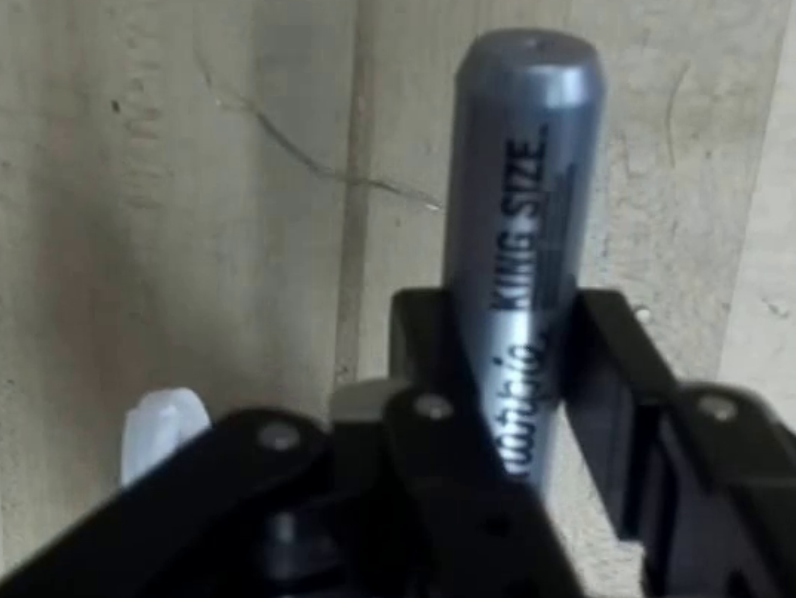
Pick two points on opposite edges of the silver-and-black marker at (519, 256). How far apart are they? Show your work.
Real span ~ 1.9 cm
Edge pixels: (446, 247), (576, 263)
Apparent span = sqrt((576 - 446)**2 + (263 - 247)**2) = 131 px
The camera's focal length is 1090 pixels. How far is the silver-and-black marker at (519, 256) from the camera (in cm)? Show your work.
Depth = focal length * real span / apparent span = 1090 * 1.9 / 131 = 15.8 cm
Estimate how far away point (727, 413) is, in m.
0.126
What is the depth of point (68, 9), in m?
0.256
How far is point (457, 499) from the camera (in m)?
0.101
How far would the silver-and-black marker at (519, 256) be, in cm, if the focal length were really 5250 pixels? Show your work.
Depth = focal length * real span / apparent span = 5250 * 1.9 / 131 = 76.1 cm
